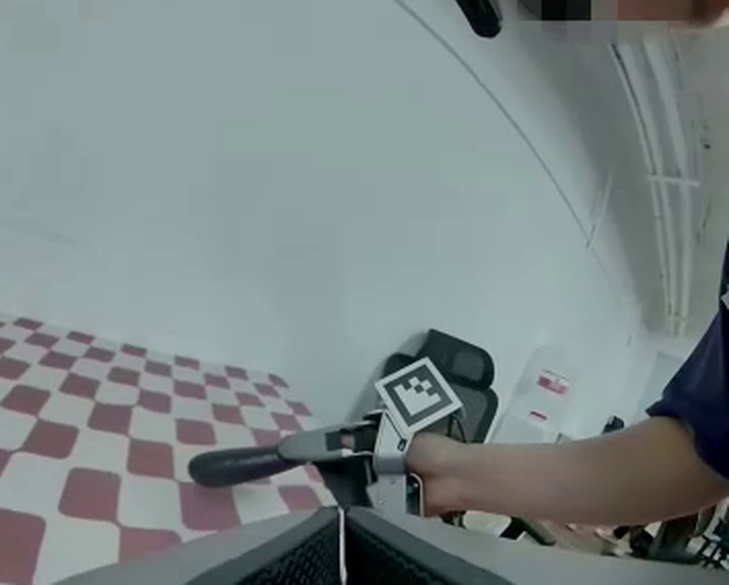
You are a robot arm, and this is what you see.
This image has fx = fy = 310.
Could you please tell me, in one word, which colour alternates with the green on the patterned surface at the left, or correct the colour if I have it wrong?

Red-and-white

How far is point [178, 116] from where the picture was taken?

68.3 cm

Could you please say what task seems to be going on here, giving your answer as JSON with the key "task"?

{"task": "a person is using a hand-held gripper over a patterned surface"}

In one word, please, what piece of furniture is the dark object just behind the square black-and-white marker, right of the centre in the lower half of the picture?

Chair

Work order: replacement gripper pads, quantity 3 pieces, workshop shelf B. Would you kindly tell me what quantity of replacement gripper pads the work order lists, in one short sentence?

The work order lists 3 pieces.

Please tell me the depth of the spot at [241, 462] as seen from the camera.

28.6 cm

